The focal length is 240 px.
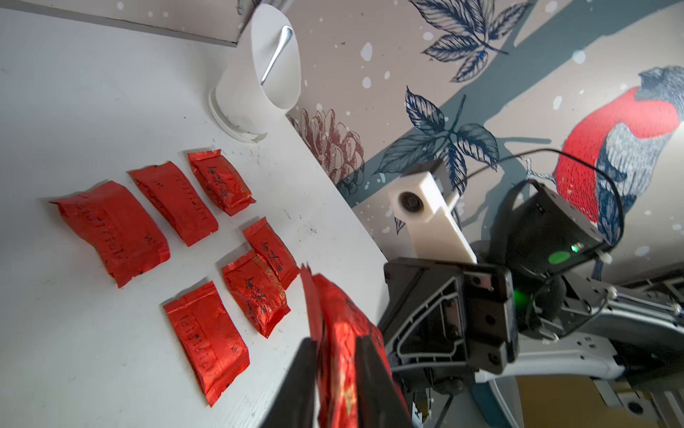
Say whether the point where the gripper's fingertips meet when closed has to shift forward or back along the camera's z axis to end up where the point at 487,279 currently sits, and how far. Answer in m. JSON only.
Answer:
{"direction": "forward", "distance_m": 0.086}

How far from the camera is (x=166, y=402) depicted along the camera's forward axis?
0.733ft

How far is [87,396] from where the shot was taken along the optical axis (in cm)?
19.1

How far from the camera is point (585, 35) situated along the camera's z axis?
44.2 centimetres

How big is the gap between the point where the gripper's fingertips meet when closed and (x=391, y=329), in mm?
77

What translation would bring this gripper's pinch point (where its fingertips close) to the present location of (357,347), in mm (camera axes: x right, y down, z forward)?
(7, -4, -10)

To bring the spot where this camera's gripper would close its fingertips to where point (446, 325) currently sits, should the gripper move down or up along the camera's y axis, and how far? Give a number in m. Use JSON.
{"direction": "down", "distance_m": 0.033}

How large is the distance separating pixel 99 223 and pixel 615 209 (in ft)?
2.96

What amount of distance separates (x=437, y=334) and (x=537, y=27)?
1.920 ft

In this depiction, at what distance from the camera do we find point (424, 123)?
59.4cm

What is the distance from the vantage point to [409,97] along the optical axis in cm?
58.1

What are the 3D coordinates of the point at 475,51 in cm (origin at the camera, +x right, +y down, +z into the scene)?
(28.9, -31.1, 50.5)

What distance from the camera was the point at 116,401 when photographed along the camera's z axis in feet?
0.66

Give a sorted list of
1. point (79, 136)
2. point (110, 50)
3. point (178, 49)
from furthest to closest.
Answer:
point (178, 49)
point (110, 50)
point (79, 136)

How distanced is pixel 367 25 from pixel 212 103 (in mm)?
387

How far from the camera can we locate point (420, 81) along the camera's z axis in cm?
56.0

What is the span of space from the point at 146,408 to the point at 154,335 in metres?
0.06

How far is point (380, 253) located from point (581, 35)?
0.58 metres

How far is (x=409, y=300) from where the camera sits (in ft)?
0.57

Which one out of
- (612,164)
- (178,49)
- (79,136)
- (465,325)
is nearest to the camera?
(465,325)

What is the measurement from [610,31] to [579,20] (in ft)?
0.18

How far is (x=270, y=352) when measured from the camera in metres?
0.32

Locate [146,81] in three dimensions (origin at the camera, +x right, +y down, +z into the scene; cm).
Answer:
(-28.7, -17.9, 35.9)

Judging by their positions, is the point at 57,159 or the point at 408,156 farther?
the point at 408,156

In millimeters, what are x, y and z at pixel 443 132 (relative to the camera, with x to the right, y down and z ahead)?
(258, -176, 590)

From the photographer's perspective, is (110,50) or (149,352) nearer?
(149,352)

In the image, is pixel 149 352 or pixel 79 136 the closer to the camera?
pixel 149 352
